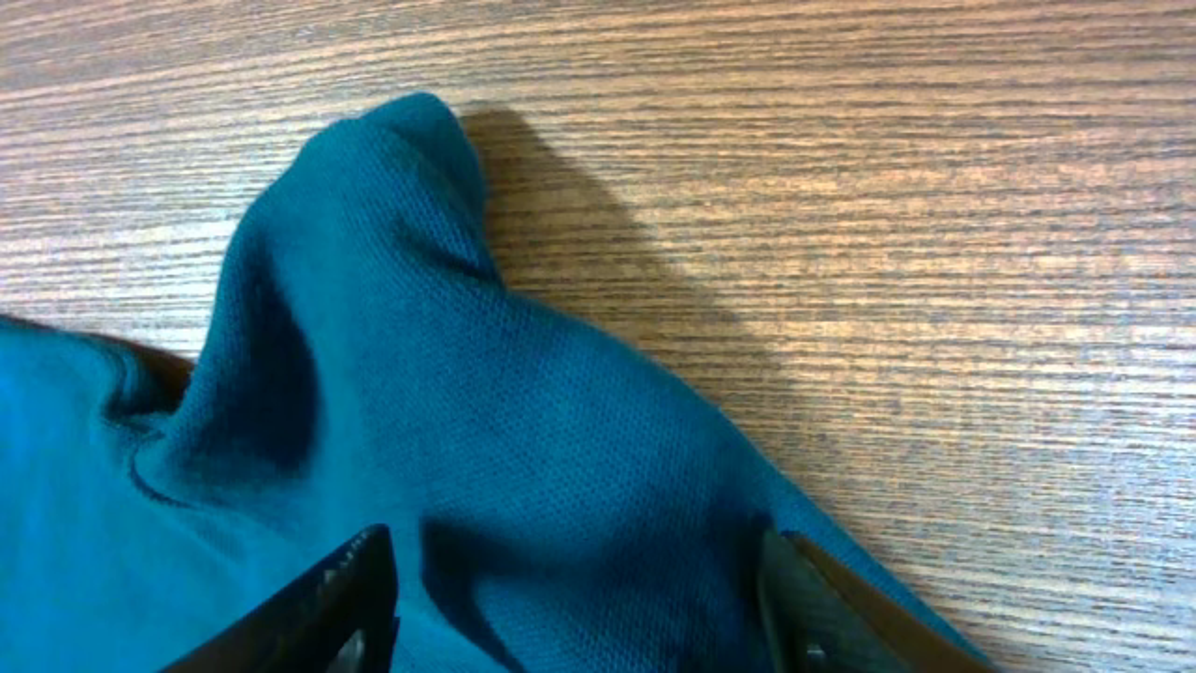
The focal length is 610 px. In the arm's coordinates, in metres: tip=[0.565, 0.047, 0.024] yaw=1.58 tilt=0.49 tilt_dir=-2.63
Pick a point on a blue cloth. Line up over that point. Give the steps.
Blue cloth: pixel (404, 400)
Going straight down, the gripper lands at: (590, 557)
Gap right in the image ~ -0.030 m
Gap up in the image ~ 0.024 m
Image right, in the arm's axes = (cos(yaw), sin(yaw)) = (cos(1.58), sin(1.58)) = (-0.009, 1.000)
Image up, in the arm's axes = (-sin(yaw), cos(yaw)) = (-1.000, -0.009)
Move = gap right * image right + gap up * image up = -0.030 * (-0.009, 1.000) + 0.024 * (-1.000, -0.009) = (-0.024, -0.030) m
New position = tip + move = (0.565, 0.047) + (-0.024, -0.030) = (0.541, 0.017) m
Length of the move = sqrt((-0.024)**2 + (-0.030)**2) = 0.038 m
Lined up before the move (within 0.02 m)? 0.038 >= 0.02, so no
